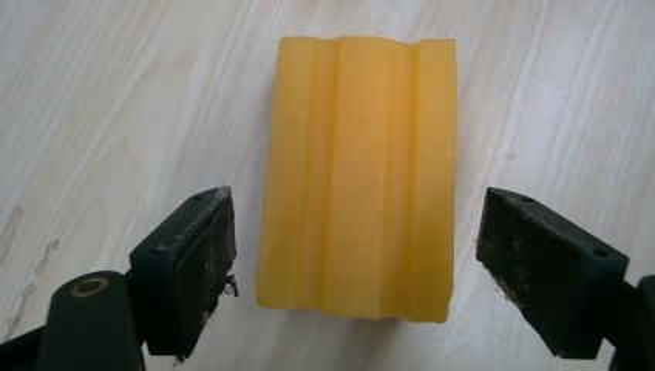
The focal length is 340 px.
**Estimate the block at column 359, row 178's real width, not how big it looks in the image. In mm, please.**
Looks like 69 mm.

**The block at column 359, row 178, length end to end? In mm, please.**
104 mm end to end.

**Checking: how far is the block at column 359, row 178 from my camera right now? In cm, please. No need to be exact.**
12 cm.

